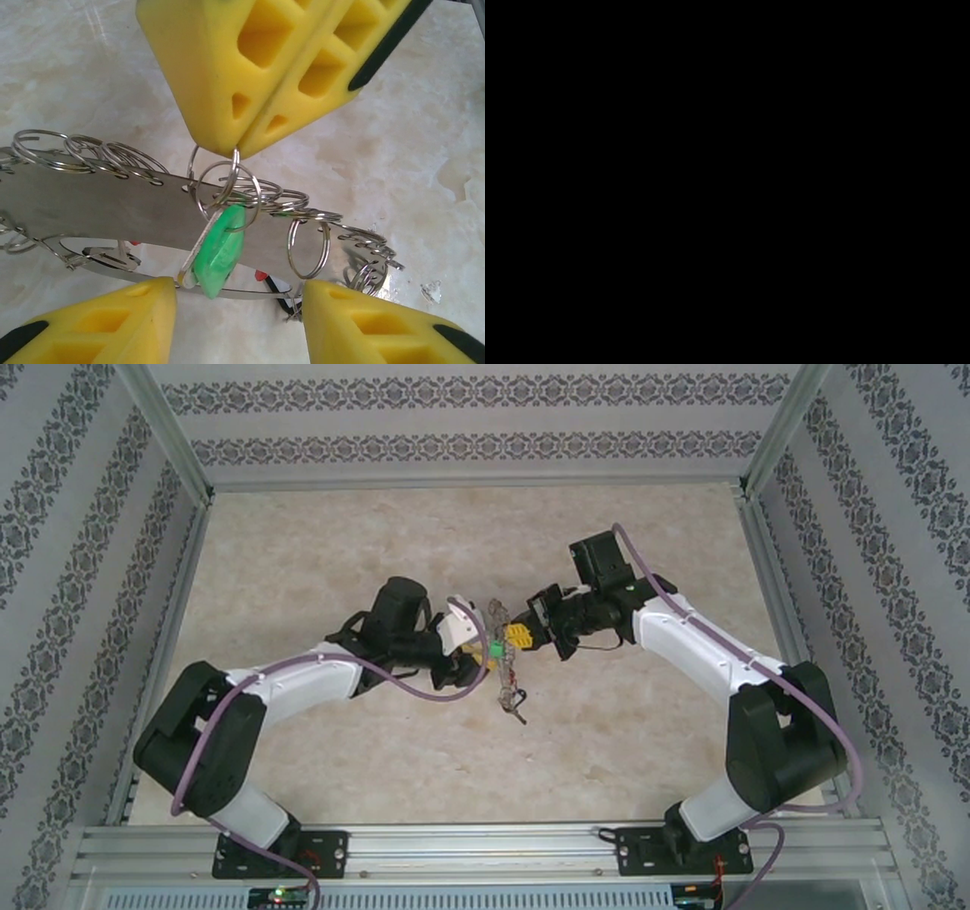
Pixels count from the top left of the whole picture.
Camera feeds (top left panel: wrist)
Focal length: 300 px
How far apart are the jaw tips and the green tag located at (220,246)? 0.021 meters.
